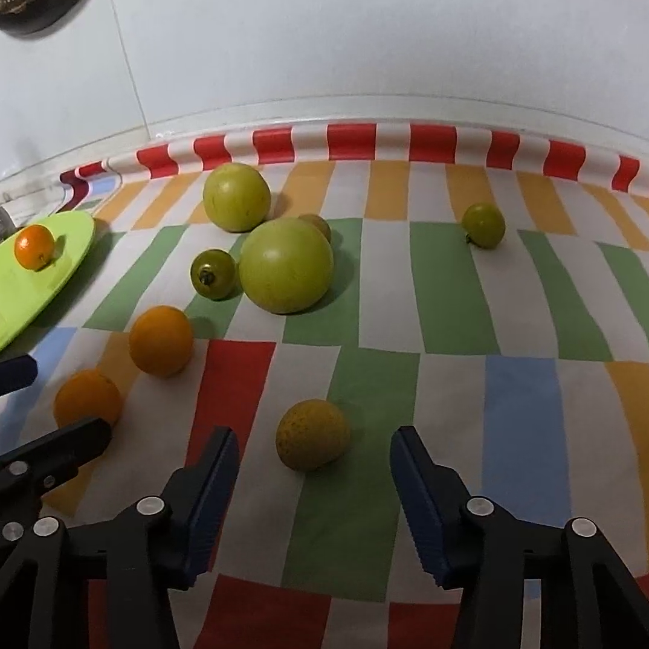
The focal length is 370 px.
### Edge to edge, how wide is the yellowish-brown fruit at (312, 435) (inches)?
1.1 inches

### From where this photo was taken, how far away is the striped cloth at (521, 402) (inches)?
5.7 inches

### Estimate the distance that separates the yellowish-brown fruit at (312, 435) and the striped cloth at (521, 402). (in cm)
9.4 centimeters

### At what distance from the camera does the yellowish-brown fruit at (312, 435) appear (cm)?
12.7 centimeters

